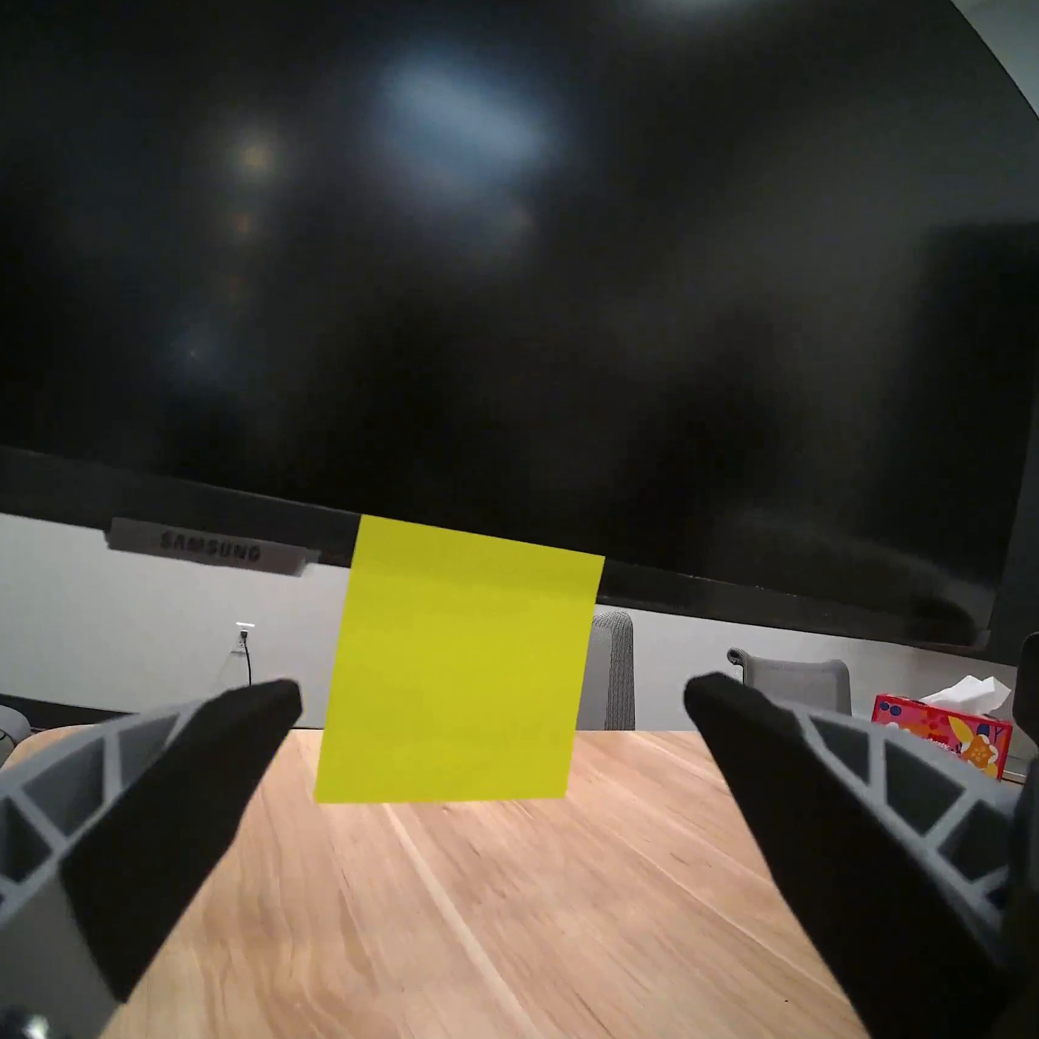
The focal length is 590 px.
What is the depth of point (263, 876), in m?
0.360
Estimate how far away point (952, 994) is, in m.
0.046
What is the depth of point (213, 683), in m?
2.389
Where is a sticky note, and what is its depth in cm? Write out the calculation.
Pixel: (460, 660)
Edge pixels: (438, 800), (481, 536)
Span in pixels = √((481 − 438)² + (800 − 536)²) = 267 px
Real span ≈ 7.5 cm
Depth = focal length × real span ÷ span in pixels = 590 × 7.5 ÷ 267 = 16.6 cm
